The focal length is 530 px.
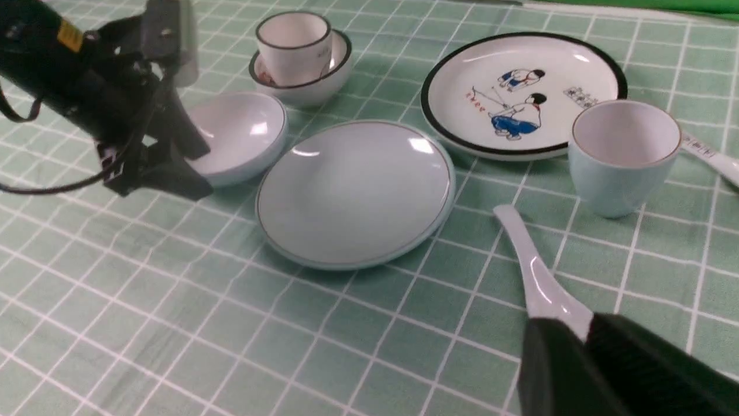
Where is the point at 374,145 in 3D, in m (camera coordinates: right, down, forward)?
(0.005, -0.061, 0.517)

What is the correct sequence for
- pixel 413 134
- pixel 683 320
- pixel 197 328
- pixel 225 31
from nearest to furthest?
pixel 683 320 → pixel 197 328 → pixel 413 134 → pixel 225 31

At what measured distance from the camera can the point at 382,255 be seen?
1.382 feet

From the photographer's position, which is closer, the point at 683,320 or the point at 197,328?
the point at 683,320

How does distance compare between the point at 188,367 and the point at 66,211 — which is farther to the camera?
the point at 66,211

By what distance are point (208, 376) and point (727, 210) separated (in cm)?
42.0

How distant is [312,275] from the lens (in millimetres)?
446

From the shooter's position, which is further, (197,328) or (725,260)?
(197,328)

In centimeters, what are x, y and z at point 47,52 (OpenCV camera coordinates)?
(-21.0, -10.1, 35.4)

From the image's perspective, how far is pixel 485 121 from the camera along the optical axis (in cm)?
51.9

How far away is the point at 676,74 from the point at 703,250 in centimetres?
21.3

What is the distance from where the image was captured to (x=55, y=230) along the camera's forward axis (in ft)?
1.782

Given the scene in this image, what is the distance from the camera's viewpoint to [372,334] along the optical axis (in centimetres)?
39.9

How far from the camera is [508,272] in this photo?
41.2 centimetres

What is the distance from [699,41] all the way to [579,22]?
0.125 metres

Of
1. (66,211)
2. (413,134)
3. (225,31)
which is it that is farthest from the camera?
(225,31)

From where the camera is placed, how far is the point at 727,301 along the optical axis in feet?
1.194

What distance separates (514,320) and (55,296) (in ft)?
1.315

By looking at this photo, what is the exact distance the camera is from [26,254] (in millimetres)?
528

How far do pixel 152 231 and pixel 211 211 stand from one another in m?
0.058

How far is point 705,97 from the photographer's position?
492 mm

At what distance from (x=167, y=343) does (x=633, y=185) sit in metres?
0.375

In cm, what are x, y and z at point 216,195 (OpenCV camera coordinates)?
(-15.3, -1.2, 53.3)
